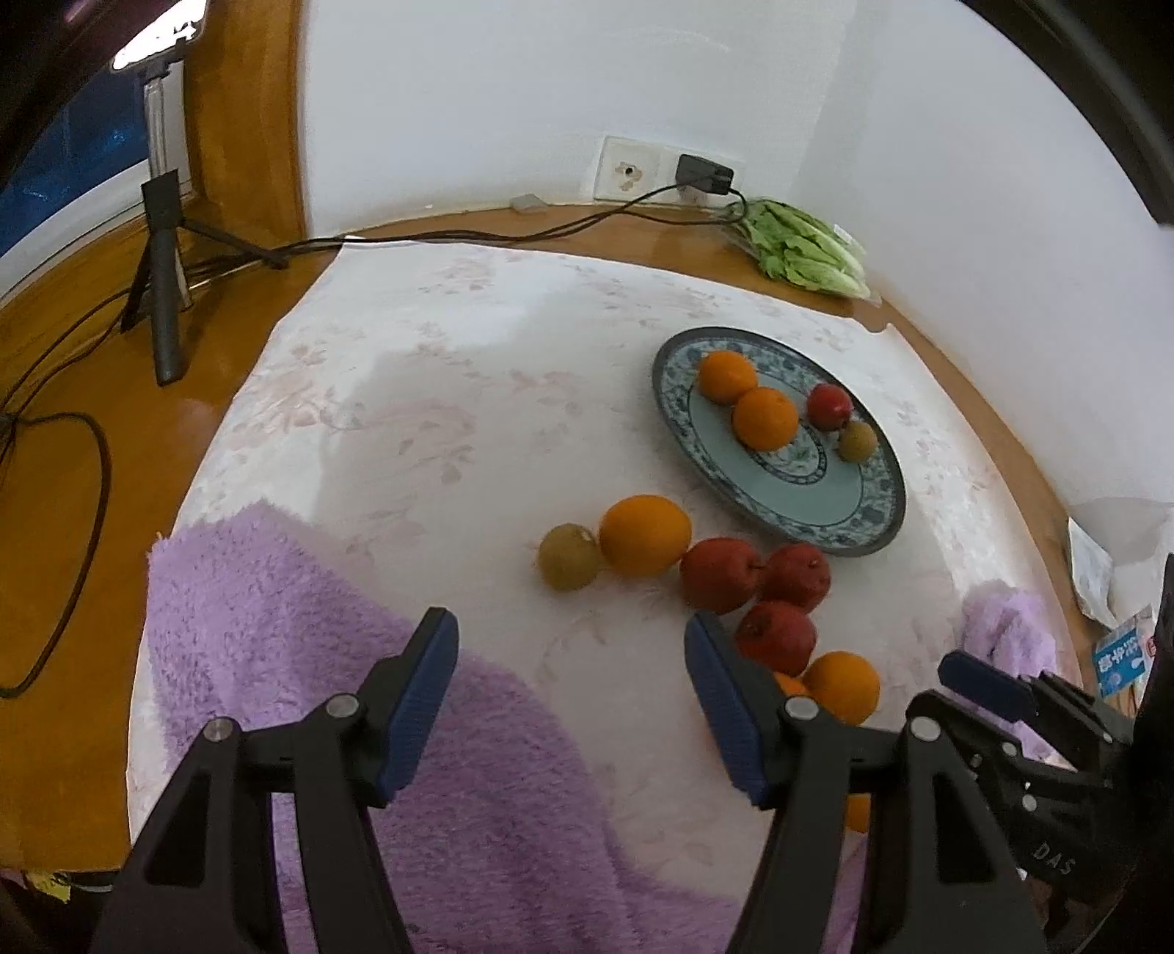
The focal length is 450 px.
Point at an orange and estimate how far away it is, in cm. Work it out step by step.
Position in the image: (646, 531)
Edge pixels: (644, 494), (644, 576)
Size in pixels = 576 - 494 = 82 px
Physical size ≈ 3.1 cm
Distance = focal length × physical size / size in pixels = 450 × 3.1 / 82 = 17.0 cm
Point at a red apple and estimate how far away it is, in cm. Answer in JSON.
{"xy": [829, 405], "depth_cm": 24.2}
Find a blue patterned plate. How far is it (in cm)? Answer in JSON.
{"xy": [825, 501], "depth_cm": 22.2}
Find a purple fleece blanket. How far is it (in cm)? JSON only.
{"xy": [503, 856], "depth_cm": 9.6}
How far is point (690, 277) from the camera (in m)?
0.373
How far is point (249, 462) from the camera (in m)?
0.174
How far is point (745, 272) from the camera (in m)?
0.419
